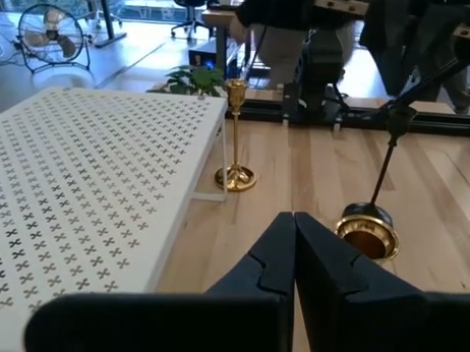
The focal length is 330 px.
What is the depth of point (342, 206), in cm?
49.8
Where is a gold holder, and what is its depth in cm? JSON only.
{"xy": [240, 175], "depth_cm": 52.7}
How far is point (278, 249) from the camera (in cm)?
7.7
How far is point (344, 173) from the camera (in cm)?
57.0
